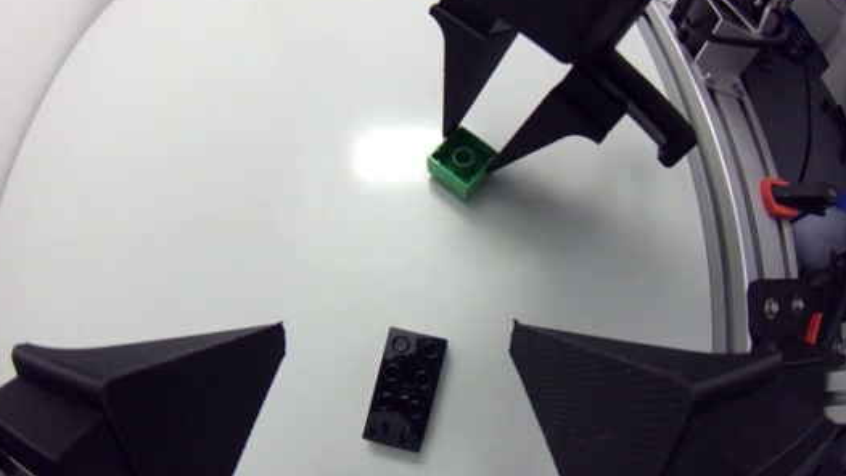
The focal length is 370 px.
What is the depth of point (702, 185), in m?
0.20
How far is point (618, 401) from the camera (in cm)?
5.7
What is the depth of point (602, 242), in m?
0.20
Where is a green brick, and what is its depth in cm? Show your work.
Pixel: (464, 155)
Edges: (440, 145), (484, 179)
Size in the image = sqrt((484 - 440)^2 + (179 - 145)^2) = 56 px
True size ≈ 3.4 cm
Depth = focal length * true size / size in the image = 370 * 3.4 / 56 = 22.5 cm
